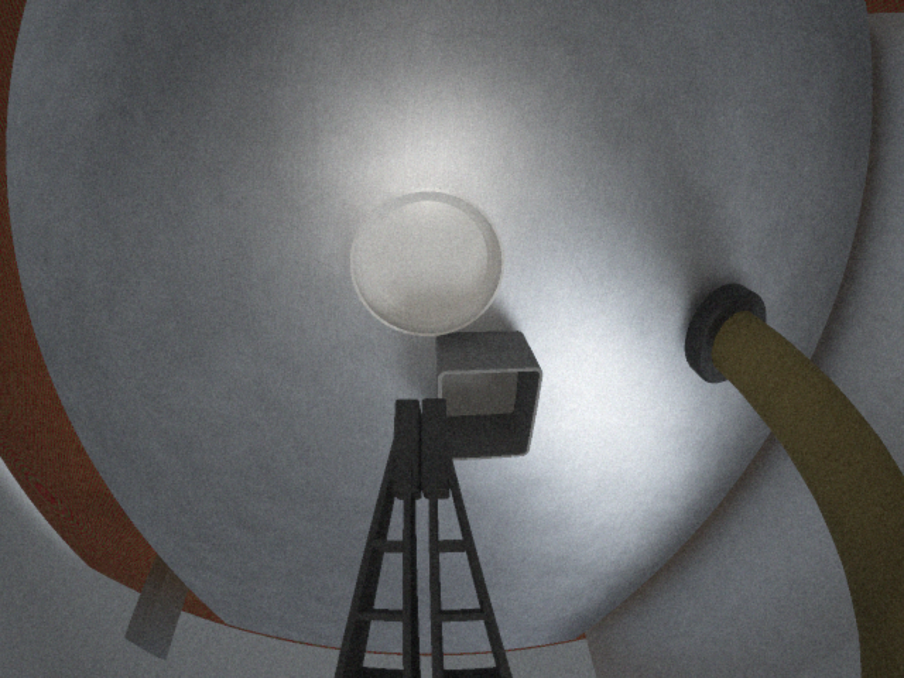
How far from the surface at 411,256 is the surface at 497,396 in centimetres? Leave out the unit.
12.3

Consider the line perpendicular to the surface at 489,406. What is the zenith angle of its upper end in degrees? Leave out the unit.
1

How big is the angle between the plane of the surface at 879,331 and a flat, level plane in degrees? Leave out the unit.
90

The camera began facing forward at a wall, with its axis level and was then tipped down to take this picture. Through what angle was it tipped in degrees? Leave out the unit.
62

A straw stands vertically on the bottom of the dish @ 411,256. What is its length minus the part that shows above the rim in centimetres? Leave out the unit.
1.2

